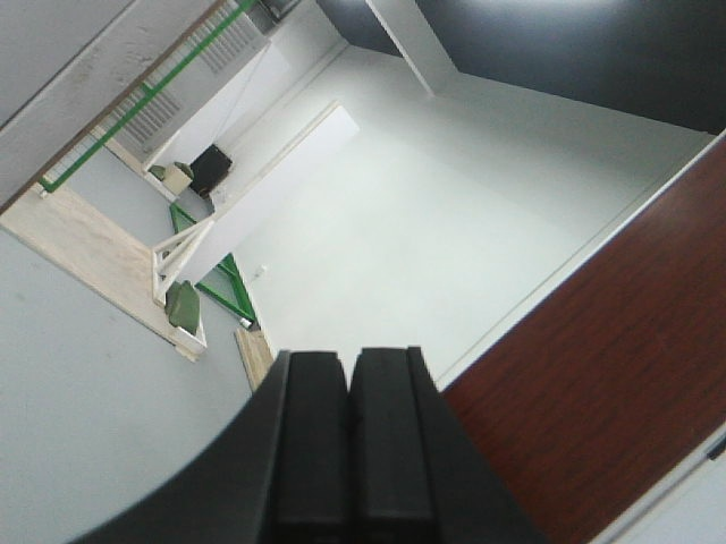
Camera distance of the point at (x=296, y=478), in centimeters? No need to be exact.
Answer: 8 cm or so.
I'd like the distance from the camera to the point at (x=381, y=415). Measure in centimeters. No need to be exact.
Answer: The camera is 9 cm from the point at (x=381, y=415).
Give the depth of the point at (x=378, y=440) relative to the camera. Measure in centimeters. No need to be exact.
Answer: 9 cm from the camera.
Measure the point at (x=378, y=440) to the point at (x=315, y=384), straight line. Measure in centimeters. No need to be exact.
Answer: Estimated: 2 cm.
